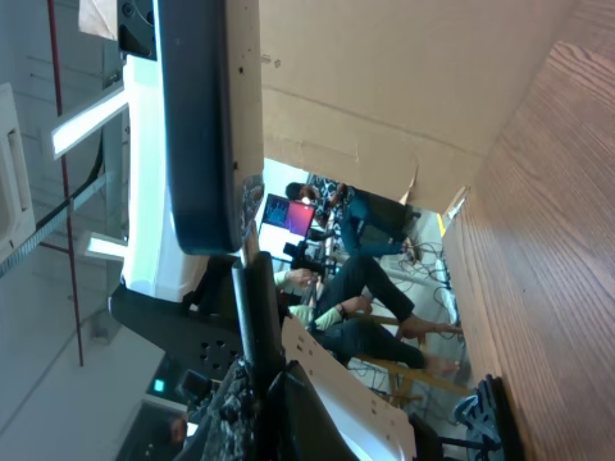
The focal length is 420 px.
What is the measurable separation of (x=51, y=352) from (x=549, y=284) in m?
4.680

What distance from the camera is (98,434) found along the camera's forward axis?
12.590ft

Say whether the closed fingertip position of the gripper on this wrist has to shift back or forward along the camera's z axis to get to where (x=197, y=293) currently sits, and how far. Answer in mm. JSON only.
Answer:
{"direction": "forward", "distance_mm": 262}

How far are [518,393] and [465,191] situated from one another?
0.501 meters

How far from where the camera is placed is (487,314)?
66.9cm

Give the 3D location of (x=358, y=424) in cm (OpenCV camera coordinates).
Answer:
(4.7, 18.1, 39.2)

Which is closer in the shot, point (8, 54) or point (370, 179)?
point (370, 179)

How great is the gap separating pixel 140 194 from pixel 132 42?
98 millimetres

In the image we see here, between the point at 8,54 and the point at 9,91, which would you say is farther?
the point at 8,54

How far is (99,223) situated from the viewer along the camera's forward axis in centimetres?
403.7

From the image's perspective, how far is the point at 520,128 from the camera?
0.756 m

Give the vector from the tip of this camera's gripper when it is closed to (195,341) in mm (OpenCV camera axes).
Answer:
(-81, 52, 226)

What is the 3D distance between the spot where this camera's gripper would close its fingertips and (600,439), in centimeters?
44.3

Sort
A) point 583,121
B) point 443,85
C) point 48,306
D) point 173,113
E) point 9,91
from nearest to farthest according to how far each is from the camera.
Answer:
1. point 173,113
2. point 583,121
3. point 443,85
4. point 9,91
5. point 48,306

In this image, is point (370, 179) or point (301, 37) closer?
point (301, 37)

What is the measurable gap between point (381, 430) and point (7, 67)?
11.029 feet

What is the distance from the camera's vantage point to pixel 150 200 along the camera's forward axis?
28.2 centimetres

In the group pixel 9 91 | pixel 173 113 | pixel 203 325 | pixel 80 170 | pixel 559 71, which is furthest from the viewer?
pixel 80 170

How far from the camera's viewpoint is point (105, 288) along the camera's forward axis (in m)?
4.504

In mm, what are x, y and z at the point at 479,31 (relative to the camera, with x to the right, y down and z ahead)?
(308, -358, 764)

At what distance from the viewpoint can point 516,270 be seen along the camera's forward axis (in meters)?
0.626

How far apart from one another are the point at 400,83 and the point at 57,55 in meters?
3.075

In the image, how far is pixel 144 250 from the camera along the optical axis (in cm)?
29.8

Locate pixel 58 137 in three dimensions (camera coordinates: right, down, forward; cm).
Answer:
(-151.0, -56.3, 240.3)

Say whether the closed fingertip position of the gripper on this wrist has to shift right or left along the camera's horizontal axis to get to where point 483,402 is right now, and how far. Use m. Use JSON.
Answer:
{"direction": "right", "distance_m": 0.242}

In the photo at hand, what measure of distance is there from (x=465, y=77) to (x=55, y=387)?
4645 mm

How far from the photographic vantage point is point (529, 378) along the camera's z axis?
52.3 cm
